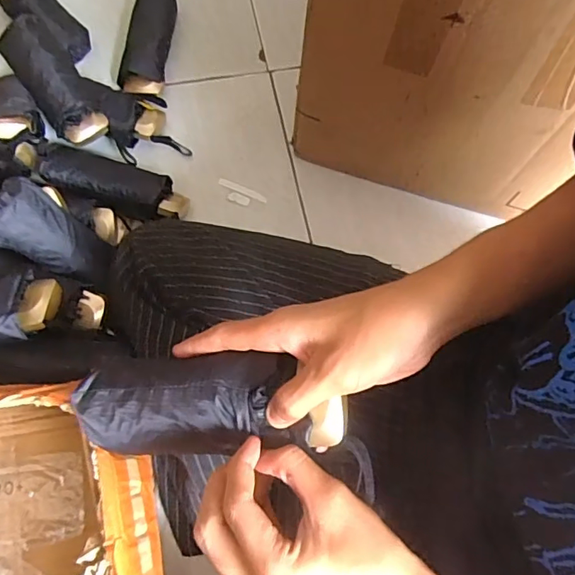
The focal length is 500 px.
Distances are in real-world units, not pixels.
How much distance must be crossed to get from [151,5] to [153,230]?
15.51 inches

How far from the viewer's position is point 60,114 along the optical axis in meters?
0.581

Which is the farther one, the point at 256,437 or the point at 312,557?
the point at 256,437

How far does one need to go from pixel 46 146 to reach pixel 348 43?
37.8cm

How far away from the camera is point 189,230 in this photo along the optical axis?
1.631ft

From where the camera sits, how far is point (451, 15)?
41.8 centimetres

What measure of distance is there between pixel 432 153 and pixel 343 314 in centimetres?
37.0

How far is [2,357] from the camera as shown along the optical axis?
1.438 ft

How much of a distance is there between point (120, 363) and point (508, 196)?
48.5 cm

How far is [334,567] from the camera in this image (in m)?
0.237

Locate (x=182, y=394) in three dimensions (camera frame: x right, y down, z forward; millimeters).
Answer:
(-63, 65, 298)

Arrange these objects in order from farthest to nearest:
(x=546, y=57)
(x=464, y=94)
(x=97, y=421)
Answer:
(x=464, y=94) → (x=546, y=57) → (x=97, y=421)

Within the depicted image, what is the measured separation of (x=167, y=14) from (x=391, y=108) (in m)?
0.375

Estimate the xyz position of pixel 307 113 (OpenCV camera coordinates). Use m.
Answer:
(0.022, -0.201, 0.586)

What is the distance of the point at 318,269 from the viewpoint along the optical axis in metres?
0.492

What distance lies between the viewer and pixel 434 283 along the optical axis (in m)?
0.277

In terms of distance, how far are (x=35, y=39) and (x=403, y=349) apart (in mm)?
581

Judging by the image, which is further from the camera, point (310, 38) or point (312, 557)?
point (310, 38)

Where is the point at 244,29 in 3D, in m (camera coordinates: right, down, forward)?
(-0.063, -0.373, 0.737)

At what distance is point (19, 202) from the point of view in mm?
454

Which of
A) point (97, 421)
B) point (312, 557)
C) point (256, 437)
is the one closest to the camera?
point (312, 557)

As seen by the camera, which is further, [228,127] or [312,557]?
[228,127]

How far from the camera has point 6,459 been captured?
50.8 cm
